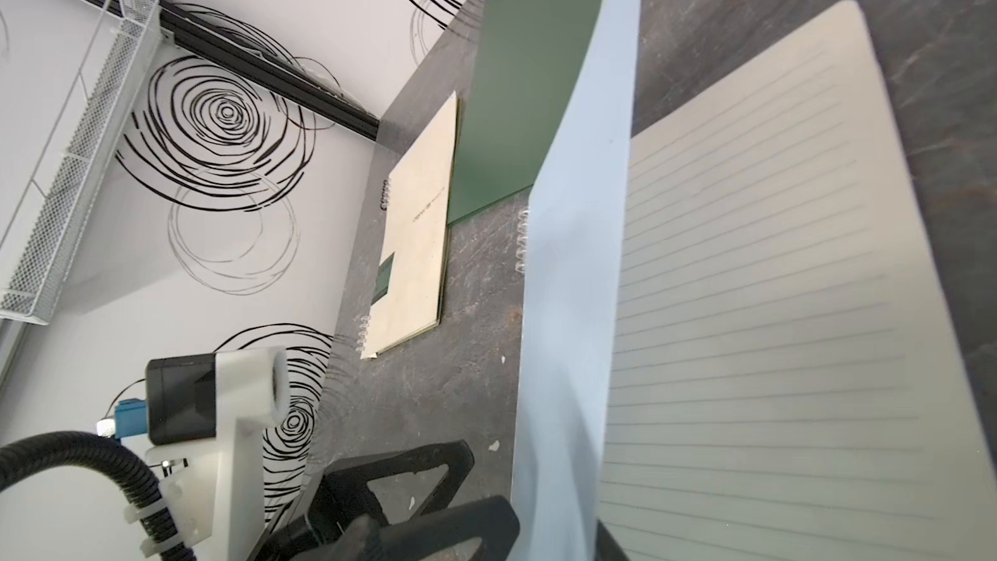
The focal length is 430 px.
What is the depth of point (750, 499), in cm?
15.2
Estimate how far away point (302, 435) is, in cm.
71.2
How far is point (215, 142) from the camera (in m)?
0.72
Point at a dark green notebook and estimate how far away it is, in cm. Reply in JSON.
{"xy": [541, 14], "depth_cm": 37.5}
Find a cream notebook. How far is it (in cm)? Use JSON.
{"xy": [406, 300], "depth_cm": 45.6}
